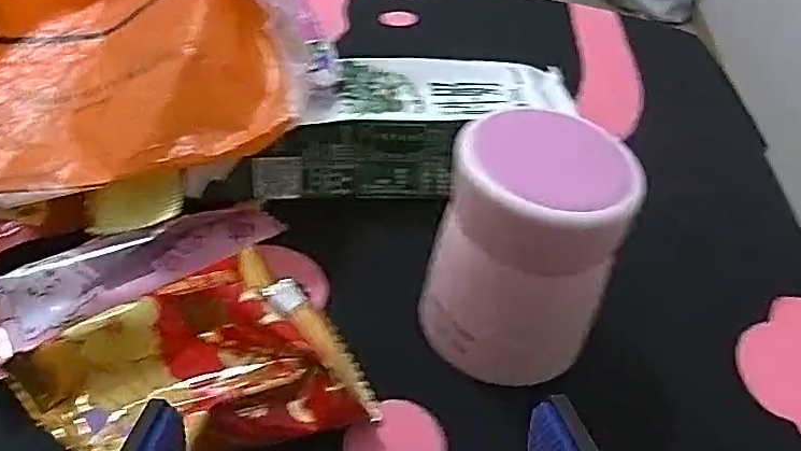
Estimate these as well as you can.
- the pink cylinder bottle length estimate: 3.1 inches.
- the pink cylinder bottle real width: 1.8 inches.
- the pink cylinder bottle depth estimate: 6.1 inches.
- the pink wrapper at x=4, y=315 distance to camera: 7.1 inches.
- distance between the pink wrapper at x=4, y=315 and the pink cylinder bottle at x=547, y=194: 6.2 inches.
